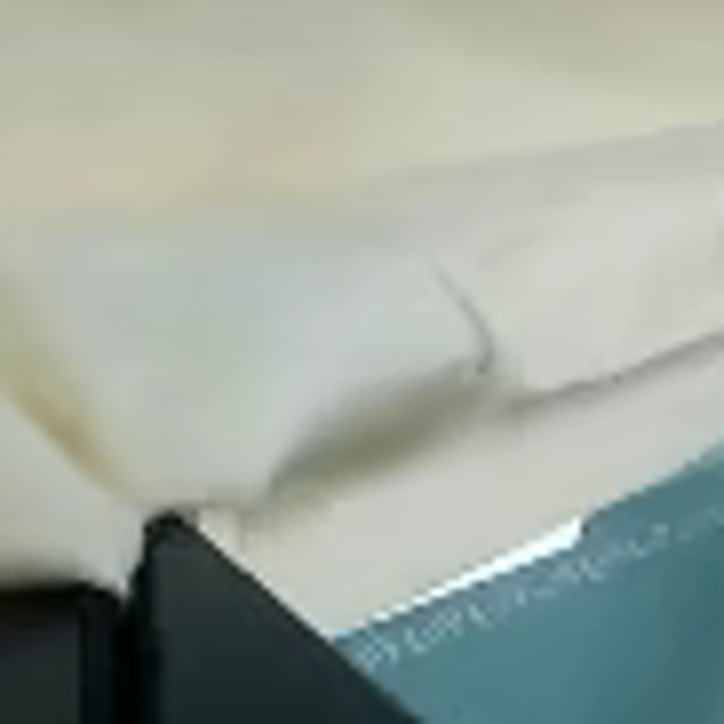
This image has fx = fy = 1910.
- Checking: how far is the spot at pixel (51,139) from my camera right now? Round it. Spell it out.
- twelve inches
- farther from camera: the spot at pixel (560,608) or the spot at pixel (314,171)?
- the spot at pixel (560,608)
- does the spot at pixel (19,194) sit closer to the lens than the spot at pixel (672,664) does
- yes
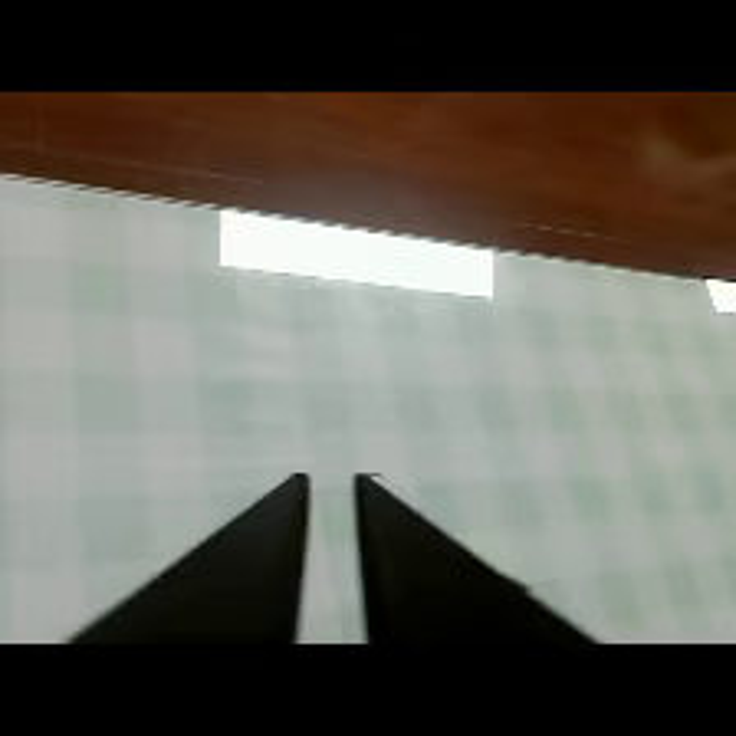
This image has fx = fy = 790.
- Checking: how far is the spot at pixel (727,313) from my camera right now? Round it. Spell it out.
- thirty-four inches
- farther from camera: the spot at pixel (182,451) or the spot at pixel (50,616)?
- the spot at pixel (182,451)
